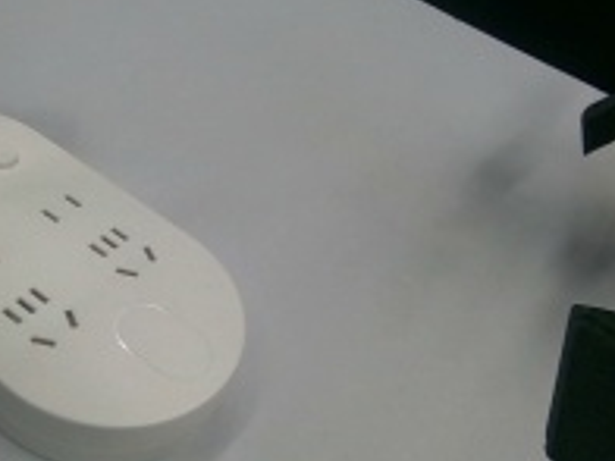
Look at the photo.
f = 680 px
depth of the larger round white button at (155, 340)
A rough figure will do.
225 mm
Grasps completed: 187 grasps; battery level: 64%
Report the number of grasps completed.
187 grasps have been completed.
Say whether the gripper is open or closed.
The gripper is open, with a gap between its dark fingers.
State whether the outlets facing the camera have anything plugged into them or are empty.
The visible outlets are empty.
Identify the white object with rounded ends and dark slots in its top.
It is a power strip with several outlets.
